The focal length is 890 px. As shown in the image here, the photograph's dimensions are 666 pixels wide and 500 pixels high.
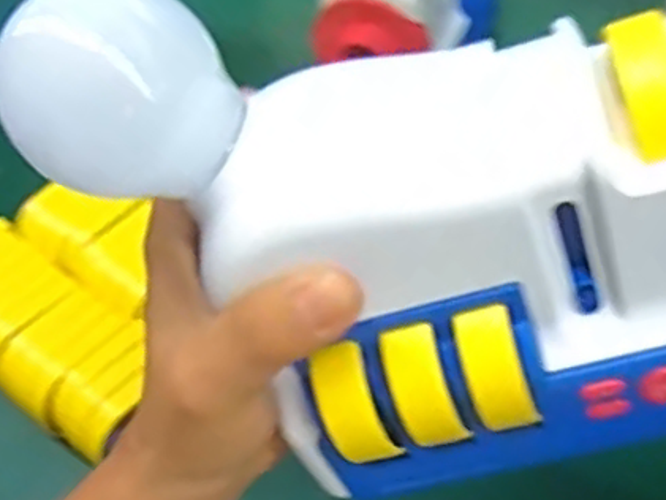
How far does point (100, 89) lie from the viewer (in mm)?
254

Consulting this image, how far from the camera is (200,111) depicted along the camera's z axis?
10.21 inches

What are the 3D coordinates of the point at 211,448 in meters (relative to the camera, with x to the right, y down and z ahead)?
(-0.039, 0.065, 0.294)

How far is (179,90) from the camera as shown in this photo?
258 millimetres

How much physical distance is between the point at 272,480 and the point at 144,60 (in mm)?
303

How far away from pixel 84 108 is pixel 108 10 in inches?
1.06

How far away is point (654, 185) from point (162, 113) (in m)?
0.138

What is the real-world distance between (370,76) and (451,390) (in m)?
0.104

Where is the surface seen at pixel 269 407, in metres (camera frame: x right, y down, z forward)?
(-0.020, 0.052, 0.294)

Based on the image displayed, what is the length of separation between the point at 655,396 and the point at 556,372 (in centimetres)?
3.4

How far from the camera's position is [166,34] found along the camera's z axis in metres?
0.254

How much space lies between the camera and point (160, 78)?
0.842 ft

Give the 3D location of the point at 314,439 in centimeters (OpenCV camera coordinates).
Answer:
(-0.6, 6.5, 30.3)

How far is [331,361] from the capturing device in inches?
11.11

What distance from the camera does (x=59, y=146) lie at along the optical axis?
0.260 metres

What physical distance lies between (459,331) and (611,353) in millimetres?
51

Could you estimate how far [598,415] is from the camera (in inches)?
11.11

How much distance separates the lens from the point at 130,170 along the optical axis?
0.870 feet
